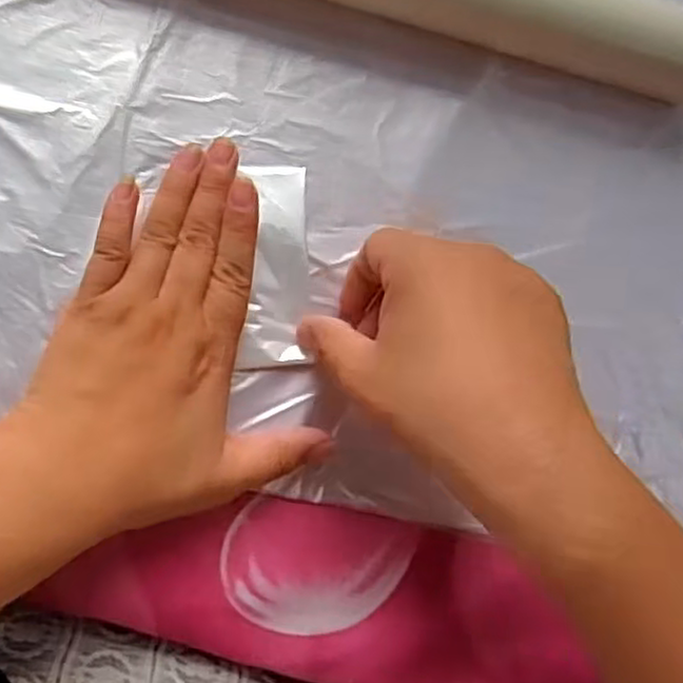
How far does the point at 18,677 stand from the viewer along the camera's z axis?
0.970 ft

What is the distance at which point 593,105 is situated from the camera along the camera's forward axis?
14.18 inches

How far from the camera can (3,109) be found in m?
0.289

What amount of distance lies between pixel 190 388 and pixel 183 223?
68mm

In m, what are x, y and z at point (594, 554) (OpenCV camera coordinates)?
(0.073, 0.062, 0.235)

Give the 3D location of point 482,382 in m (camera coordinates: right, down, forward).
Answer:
(0.043, 0.012, 0.246)

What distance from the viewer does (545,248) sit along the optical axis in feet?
1.158

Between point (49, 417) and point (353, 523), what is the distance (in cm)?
13.9

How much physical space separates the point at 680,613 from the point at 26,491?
8.13 inches

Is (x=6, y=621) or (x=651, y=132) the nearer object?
(x=6, y=621)

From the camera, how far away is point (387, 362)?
265 mm

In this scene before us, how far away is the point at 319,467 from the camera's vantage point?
0.323 metres

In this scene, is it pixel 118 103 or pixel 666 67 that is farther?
pixel 666 67

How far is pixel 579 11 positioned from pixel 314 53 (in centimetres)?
11.7

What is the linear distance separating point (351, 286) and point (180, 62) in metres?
0.120

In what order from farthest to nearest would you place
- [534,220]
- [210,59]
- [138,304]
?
[534,220] → [210,59] → [138,304]

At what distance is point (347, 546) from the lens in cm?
32.7

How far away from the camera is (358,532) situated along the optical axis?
32.9cm

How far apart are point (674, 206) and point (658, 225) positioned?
0.041 ft

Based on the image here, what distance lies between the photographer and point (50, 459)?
0.248m

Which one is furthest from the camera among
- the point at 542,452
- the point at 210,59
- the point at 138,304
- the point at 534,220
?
the point at 534,220

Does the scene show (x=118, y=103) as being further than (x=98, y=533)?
Yes

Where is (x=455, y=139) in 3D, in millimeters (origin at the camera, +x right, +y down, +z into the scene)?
(50, -92, 343)
